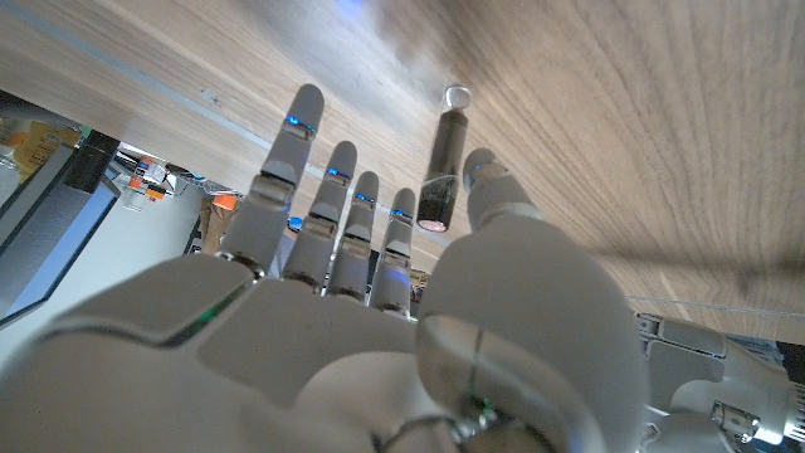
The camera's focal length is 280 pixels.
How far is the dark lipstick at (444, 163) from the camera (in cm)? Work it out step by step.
Real size ≈ 8.0 cm
Opposite edges: (430, 231), (462, 87)
Size in the image = √((462 - 430)² + (231 - 87)²) = 148 px
Depth = focal length × real size / size in the image = 280 × 8.0 / 148 = 15.1 cm
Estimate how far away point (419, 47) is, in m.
0.141
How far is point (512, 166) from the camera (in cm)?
21.4
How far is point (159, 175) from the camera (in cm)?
99.5
